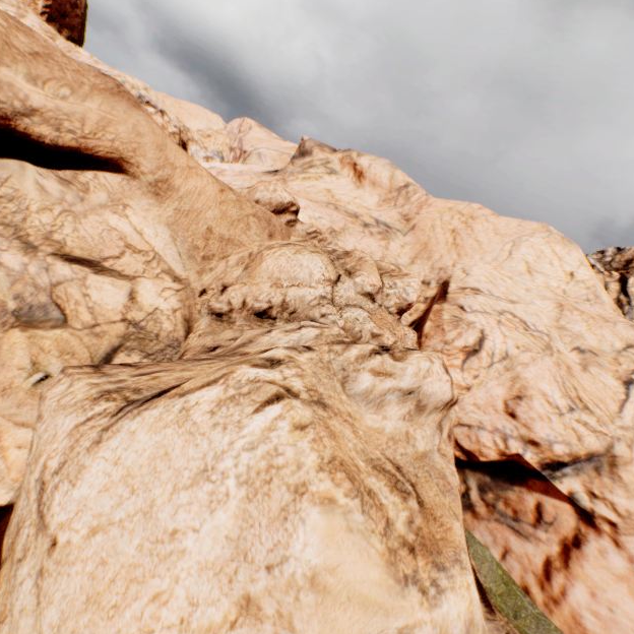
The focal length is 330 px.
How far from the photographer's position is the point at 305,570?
2.80 metres

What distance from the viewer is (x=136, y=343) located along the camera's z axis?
9698mm

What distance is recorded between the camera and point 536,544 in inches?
487

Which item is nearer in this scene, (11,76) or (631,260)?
(11,76)

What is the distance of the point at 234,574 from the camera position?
3.05 metres

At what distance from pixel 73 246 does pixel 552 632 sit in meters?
20.4

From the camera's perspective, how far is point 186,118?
53.1 m

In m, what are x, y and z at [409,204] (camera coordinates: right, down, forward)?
(8.42, -10.15, 29.37)

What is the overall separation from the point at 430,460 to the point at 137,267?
412 inches

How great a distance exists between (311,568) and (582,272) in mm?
22587

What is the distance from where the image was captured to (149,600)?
10.4 ft

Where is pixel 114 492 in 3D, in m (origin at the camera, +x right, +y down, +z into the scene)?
(-2.49, 2.15, 4.00)

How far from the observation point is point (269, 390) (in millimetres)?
4040

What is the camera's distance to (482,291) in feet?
56.2

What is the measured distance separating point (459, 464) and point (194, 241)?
51.2ft

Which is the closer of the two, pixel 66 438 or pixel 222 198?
pixel 66 438

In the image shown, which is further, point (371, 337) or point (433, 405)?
point (371, 337)

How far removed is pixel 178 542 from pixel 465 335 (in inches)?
555

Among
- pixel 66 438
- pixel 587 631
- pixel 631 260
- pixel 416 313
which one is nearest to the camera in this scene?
pixel 66 438

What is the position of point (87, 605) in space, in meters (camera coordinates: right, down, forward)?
(-2.45, 3.08, 3.48)

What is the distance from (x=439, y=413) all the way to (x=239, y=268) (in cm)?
937

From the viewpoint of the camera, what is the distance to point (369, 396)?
5.13 meters

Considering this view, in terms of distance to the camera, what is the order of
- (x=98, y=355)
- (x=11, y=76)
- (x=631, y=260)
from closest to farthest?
(x=98, y=355) < (x=11, y=76) < (x=631, y=260)
